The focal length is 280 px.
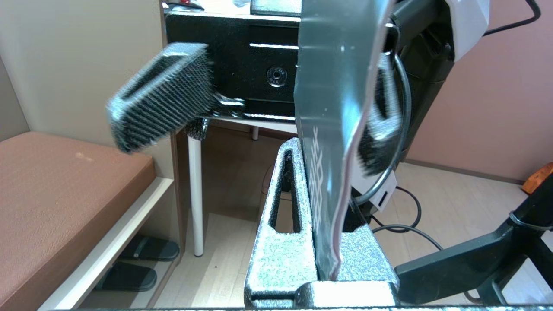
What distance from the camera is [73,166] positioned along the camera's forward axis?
0.804 m

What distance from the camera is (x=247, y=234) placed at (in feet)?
4.358

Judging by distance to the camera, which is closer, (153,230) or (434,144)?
(153,230)

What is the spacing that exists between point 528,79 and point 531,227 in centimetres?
204.5

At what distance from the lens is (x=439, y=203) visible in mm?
1731

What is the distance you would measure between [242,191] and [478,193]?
1584 mm

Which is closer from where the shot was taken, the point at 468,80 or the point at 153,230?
the point at 153,230

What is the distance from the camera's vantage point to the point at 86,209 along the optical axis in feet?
2.231

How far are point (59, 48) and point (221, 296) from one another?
0.950m

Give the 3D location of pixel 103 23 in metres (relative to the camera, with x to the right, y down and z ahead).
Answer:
(-0.437, -0.347, 0.719)

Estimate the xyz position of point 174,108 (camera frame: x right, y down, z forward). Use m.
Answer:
(-0.049, -0.025, 0.139)

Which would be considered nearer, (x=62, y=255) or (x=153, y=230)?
(x=62, y=255)

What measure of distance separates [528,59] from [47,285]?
230.4 cm

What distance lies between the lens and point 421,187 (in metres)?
1.845

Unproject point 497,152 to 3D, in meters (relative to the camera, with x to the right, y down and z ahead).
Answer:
(1.522, -0.045, 1.920)

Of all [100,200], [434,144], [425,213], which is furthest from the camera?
[434,144]

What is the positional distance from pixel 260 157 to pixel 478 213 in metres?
1.387

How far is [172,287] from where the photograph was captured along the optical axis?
1.056 meters

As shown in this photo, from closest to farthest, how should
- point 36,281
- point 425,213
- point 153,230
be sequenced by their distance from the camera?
1. point 36,281
2. point 153,230
3. point 425,213

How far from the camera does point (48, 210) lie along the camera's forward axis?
26.01 inches

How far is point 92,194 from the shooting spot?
0.726 metres

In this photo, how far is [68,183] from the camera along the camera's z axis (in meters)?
0.743

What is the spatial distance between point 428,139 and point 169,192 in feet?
5.714
